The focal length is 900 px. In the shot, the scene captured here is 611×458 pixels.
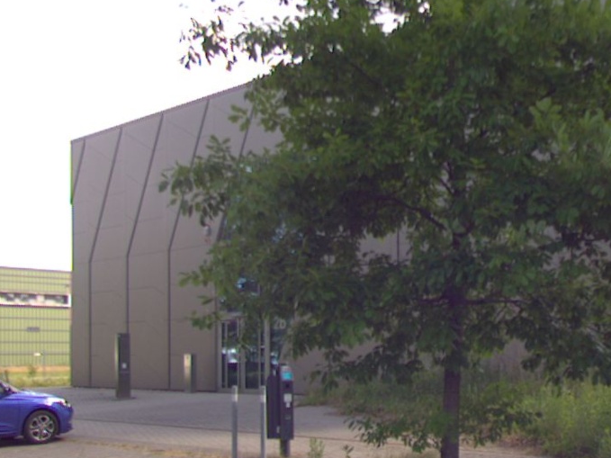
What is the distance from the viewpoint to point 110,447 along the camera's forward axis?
15.8 metres

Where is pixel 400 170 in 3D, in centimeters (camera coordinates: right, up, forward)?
(76, 44, 711)

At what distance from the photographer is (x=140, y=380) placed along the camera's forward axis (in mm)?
33260

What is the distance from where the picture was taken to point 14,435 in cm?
1631

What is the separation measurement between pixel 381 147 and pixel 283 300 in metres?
1.89

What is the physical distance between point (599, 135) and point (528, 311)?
7.72ft

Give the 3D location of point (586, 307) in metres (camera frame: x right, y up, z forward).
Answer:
(2.30, -0.61, 7.12)

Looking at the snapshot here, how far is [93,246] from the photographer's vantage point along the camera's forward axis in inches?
1448

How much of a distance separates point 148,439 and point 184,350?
14758 mm

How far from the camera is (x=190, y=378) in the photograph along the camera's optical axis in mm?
30102

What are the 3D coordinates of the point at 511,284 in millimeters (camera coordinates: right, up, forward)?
(1423, -369, 6069)

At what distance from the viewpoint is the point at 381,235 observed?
850cm

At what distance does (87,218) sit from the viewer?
37.1m

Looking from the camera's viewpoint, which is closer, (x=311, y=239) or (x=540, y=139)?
(x=540, y=139)

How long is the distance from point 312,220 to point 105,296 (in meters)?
29.3

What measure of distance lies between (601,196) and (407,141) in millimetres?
1425

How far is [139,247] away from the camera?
34.4 m

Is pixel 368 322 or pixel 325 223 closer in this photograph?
pixel 368 322

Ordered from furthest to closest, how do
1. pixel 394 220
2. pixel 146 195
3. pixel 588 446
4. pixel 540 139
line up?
pixel 146 195, pixel 588 446, pixel 394 220, pixel 540 139

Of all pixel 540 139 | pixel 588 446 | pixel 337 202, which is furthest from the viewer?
pixel 588 446

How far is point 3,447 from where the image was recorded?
16.8 meters

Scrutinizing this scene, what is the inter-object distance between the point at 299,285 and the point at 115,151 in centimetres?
3047
